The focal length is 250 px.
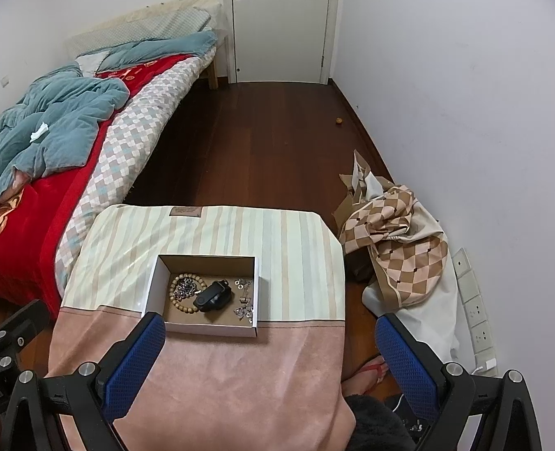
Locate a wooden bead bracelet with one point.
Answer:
(179, 284)

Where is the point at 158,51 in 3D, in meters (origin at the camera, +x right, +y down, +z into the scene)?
(-0.806, -1.231, 1.308)

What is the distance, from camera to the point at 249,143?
1480 millimetres

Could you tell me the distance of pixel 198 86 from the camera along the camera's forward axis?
205.2 cm

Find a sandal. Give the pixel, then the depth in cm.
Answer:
[370,372], 67.8 cm

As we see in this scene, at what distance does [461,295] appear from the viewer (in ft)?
2.191

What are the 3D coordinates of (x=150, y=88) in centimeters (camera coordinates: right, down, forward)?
(-58.9, -65.9, 96.7)

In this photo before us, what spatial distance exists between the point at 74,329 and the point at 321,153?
142.7 centimetres

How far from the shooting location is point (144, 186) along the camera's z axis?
1231 mm

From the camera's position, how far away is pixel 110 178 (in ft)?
2.009

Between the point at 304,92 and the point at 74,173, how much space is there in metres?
1.939

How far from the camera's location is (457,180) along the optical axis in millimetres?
713

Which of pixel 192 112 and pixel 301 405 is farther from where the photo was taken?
pixel 192 112

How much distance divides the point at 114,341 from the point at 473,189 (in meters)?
1.026

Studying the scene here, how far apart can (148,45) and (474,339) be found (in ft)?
8.120

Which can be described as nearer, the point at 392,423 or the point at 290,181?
the point at 392,423

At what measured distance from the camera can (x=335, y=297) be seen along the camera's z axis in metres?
0.445

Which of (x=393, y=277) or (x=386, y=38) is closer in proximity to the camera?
(x=393, y=277)

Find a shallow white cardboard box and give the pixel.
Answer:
(153, 281)

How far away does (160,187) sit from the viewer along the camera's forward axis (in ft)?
4.031
